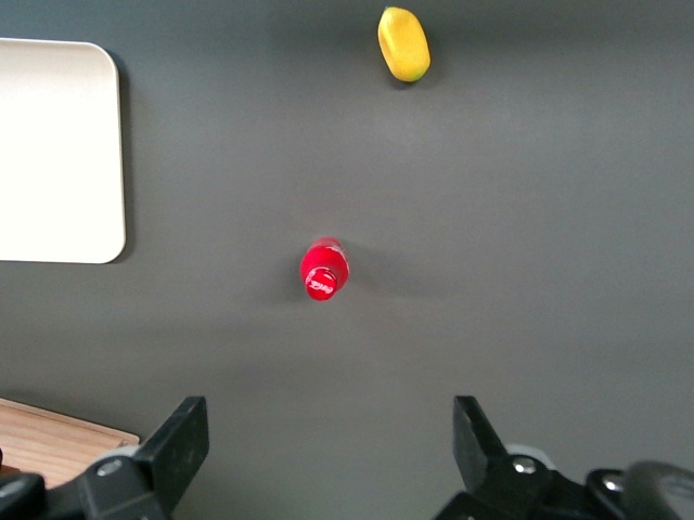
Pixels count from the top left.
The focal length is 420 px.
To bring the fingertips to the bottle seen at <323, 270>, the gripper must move 1.9 cm to the left, 1.2 cm up and 25.1 cm forward.
